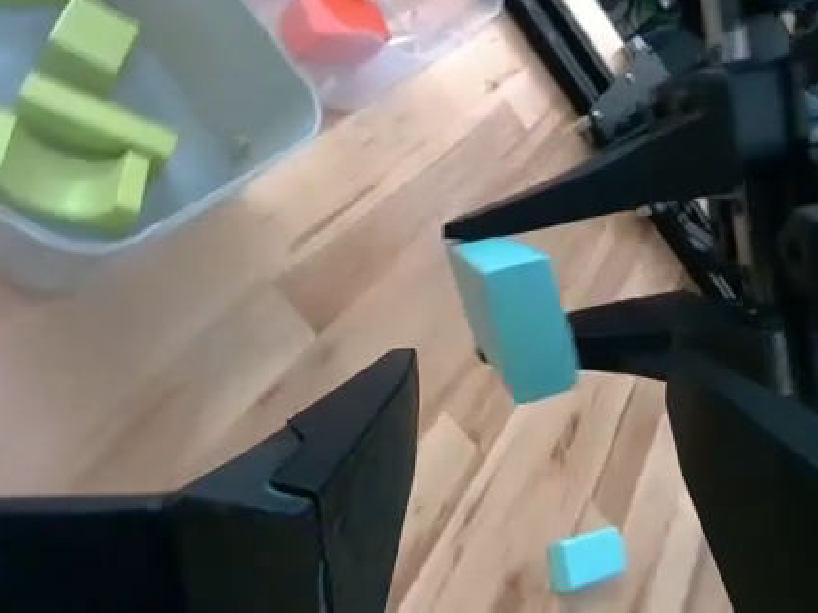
The light blue block seen at [589, 554] is out of line with the gripper, and to fix that it must be moved in the image to the left.
Looking at the cube seen at [92, 37], you'd find the gripper off to the right in this shot.
depth from camera, the cube seen at [92, 37] vs the light blue block seen at [589, 554]: closer
In this shot, the vertical image direction of the cube seen at [92, 37] with respect to the light blue block seen at [589, 554] is up.
